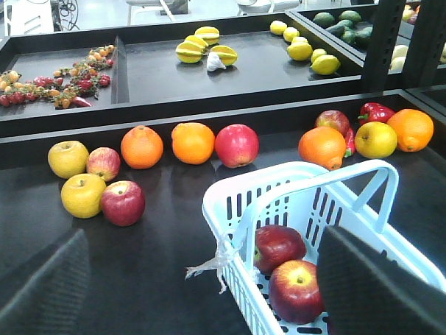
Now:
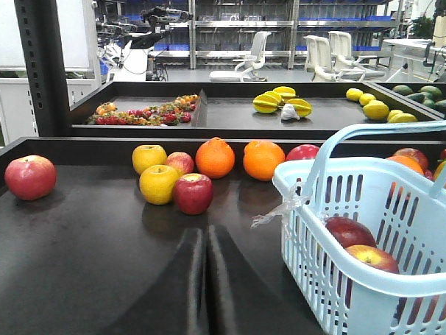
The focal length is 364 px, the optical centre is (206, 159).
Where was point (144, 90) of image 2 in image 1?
[50, 43]
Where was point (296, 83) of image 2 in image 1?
[219, 19]
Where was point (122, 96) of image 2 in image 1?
[25, 53]
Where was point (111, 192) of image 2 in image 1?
[32, 208]
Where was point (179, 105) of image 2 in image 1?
[93, 63]
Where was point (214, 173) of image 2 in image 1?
[143, 165]
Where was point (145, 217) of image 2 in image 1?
hidden
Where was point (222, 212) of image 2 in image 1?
[157, 215]
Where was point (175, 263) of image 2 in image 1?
on the gripper
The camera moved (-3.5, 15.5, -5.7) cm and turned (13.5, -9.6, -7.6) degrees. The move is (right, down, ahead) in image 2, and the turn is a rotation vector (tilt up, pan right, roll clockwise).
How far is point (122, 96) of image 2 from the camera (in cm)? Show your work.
Match in image 1: (25, 53)
Lens distortion: small
With the camera's turn undone = (25, 53) rotated by (-13.5, 9.6, 7.6) degrees = (110, 129)
Disparity in y = 129 − 96 = 33 px
Pixels from centre = 129 − 159 = -30 px
Depth = (focal length × move down − pixels from centre × move ahead) / disparity = (364 × 15.5 − (-30) × (-5.7)) / 33 = (5642 − 171) / 33 = 5471 / 33 = 165.8 cm
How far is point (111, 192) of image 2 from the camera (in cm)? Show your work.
Match in image 1: (32, 208)
Lens distortion: small
With the camera's turn undone = (32, 208) rotated by (-13.5, 9.6, 7.6) degrees = (85, 274)
Disparity in y = 274 − 192 = 82 px
Pixels from centre = 274 − 159 = 115 px
Depth = (focal length × move down − pixels from centre × move ahead) / disparity = (364 × 15.5 − 115 × (-5.7)) / 82 = (5642 − (-655.5)) / 82 = 6297.5 / 82 = 76.8 cm
